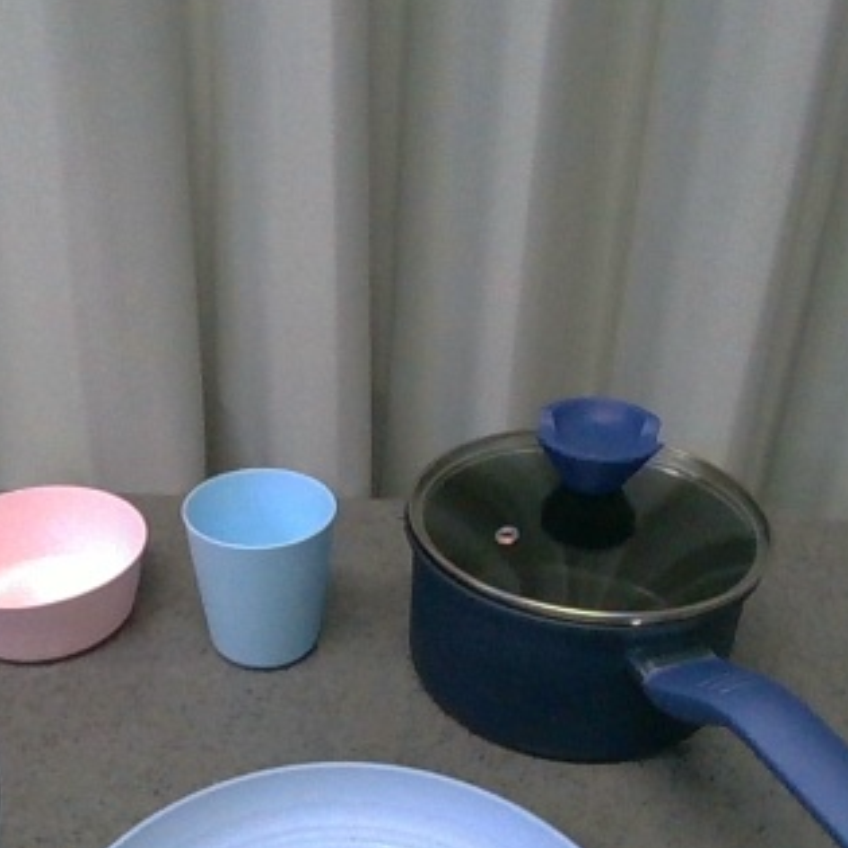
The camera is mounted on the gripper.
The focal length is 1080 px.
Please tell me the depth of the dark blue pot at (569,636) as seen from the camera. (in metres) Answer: 0.455 m
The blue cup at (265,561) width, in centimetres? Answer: 6.7 cm
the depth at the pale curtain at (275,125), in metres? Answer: 0.609 m
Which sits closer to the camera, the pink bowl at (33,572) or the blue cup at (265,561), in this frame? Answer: the blue cup
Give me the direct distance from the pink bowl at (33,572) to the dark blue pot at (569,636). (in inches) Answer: 12.6 in
